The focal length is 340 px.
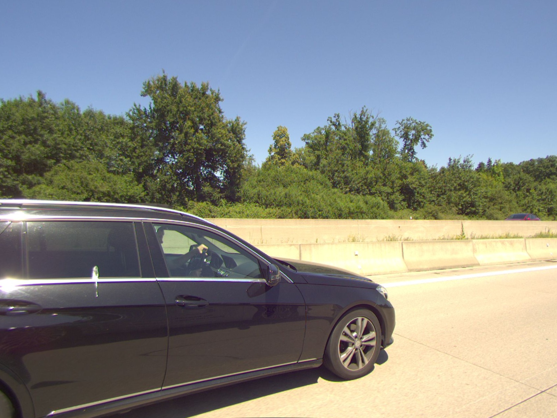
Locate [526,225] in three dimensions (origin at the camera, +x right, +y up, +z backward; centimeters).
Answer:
(1317, -84, -1827)

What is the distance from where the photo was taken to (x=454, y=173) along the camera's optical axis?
196 feet

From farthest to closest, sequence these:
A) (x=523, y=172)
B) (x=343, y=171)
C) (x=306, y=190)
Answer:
(x=523, y=172) → (x=343, y=171) → (x=306, y=190)

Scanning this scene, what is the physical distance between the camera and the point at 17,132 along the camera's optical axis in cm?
4167

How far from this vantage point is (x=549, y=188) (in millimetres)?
67286

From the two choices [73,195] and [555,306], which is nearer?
[555,306]

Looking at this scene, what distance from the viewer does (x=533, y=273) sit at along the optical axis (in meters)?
9.06

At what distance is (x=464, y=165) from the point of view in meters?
57.5

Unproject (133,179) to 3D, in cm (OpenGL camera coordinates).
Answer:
(-1656, 327, -3909)

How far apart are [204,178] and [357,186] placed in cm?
2094

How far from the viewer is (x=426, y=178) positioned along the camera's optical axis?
53.4 meters

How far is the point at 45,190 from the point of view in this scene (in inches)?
1213

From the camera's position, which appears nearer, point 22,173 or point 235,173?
point 235,173

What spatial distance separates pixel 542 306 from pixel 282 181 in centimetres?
3614

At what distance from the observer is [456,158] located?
185 ft

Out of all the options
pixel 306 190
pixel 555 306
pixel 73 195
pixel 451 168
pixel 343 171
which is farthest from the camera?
pixel 451 168

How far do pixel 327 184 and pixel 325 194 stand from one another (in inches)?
231

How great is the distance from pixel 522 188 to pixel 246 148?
56.0 m

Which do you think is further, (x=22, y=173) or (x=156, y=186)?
(x=22, y=173)

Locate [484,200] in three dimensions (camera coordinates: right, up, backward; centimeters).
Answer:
(3361, 140, -5611)

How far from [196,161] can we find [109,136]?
57.4 feet

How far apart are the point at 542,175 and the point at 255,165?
5866 cm

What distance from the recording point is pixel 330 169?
46371 millimetres
